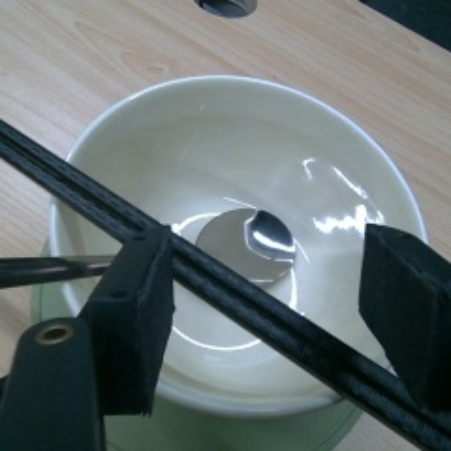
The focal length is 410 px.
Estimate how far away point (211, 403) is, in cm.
10.2
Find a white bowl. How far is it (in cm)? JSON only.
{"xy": [211, 145], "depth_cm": 17.3}
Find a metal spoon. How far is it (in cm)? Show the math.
Pixel: (245, 237)
Endpoints: (216, 218), (290, 267)
Size in pixels = √((290 − 216)² + (267 − 218)²) = 89 px
Real size ≈ 3.8 cm
Depth = focal length × real size / size in pixels = 410 × 3.8 / 89 = 17.5 cm
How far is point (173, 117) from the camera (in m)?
0.157
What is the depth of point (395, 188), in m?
0.148
